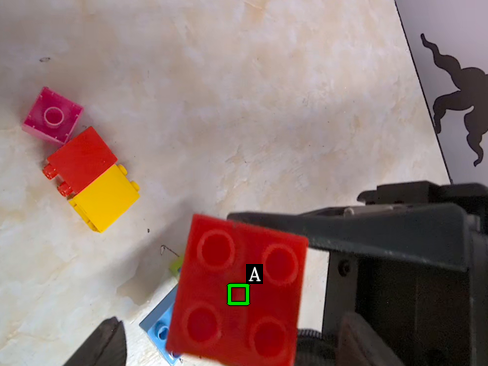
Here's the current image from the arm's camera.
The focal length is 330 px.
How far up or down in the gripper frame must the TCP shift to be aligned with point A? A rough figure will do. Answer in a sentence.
Point A is 2cm up.
